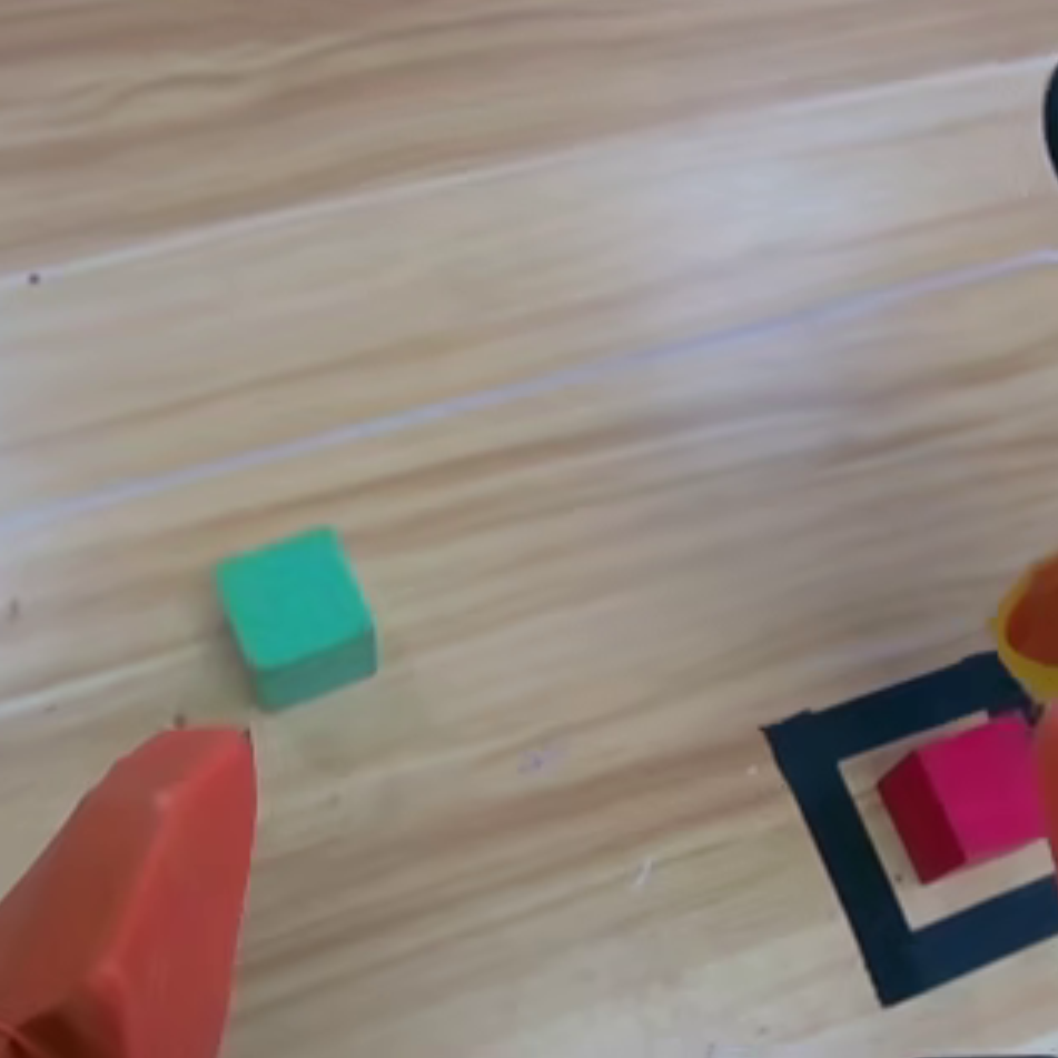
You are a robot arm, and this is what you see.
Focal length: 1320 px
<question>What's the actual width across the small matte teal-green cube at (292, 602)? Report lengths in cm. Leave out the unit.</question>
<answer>4.0</answer>
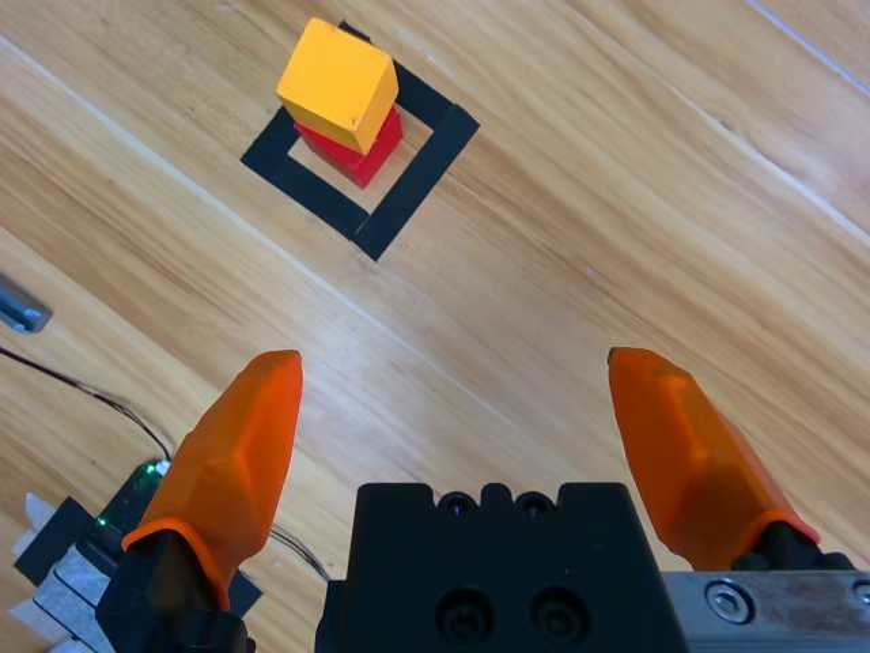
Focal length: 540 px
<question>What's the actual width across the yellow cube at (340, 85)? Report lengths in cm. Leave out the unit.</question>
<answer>4.8</answer>
